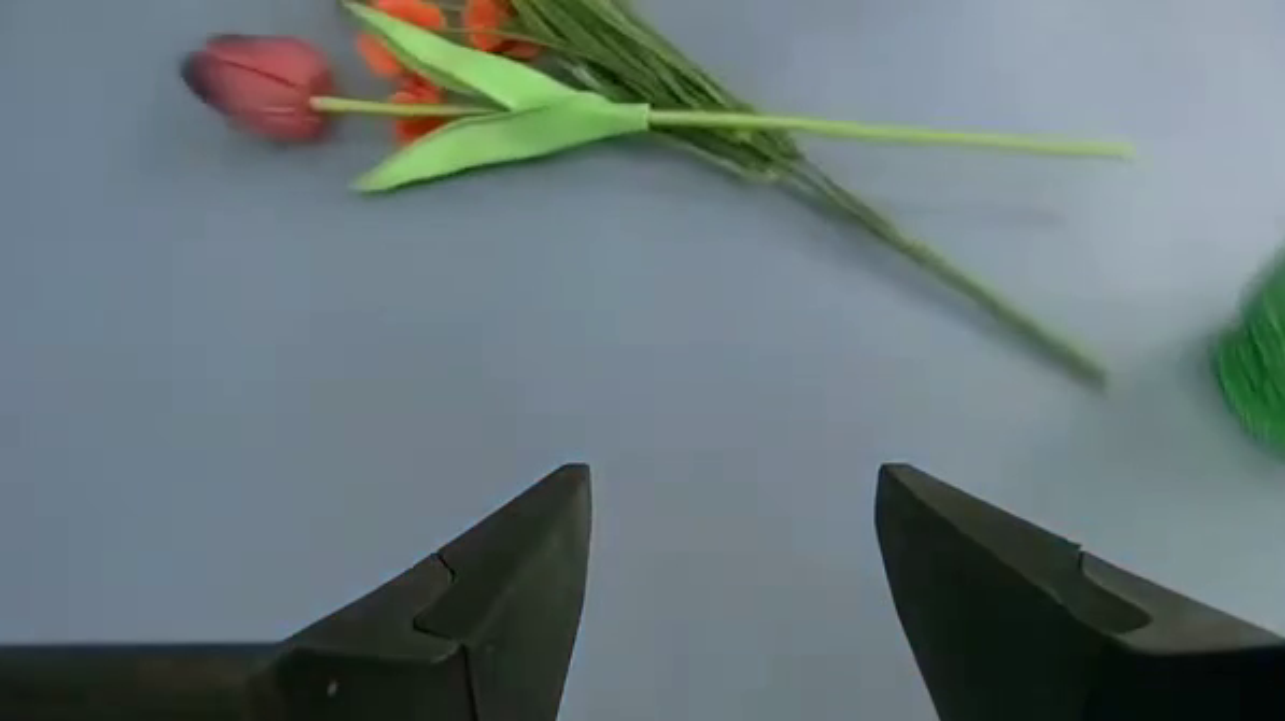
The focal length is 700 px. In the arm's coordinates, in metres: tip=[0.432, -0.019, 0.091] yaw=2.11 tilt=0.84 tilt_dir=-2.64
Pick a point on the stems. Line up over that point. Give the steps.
Stems: at (874, 132)
Spot straight below the gripper: (711, 605)
Gap right in the picture ≈ 0.063 m
Gap up in the picture ≈ 0.170 m
Picture right, in the arm's axes = (cos(yaw), sin(yaw)) = (cos(2.11), sin(2.11)) = (-0.513, 0.858)
Picture up, in the arm's axes = (-sin(yaw), cos(yaw)) = (-0.858, -0.513)
Move = gap right × picture right + gap up × picture up = 0.063 × (-0.513, 0.858) + 0.170 × (-0.858, -0.513) = (-0.178, -0.033) m
New position = tip + move = (0.432, -0.019) + (-0.178, -0.033) = (0.254, -0.052) m
Length of the move = √((-0.178)² + (-0.033)²) = 0.181 m
Lined up before the move (within 0.02 m)? 0.181 ≥ 0.02, so no
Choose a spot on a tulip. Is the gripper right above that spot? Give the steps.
Tulip: at (257, 80)
Spot straight below the gripper: (711, 605)
Gap right in the picture ≈ -0.150 m
Gap up in the picture ≈ 0.158 m
Picture right, in the arm's axes = (cos(yaw), sin(yaw)) = (cos(2.11), sin(2.11)) = (-0.513, 0.858)
Picture up, in the arm's axes = (-sin(yaw), cos(yaw)) = (-0.858, -0.513)
Move = gap right × picture right + gap up × picture up = -0.150 × (-0.513, 0.858) + 0.158 × (-0.858, -0.513) = (-0.059, -0.210) m
New position = tip + move = (0.432, -0.019) + (-0.059, -0.210) = (0.373, -0.229) m
Length of the move = √((-0.059)² + (-0.210)²) = 0.218 m
Lined up (within 0.02 m)? 0.218 ≥ 0.02, so no
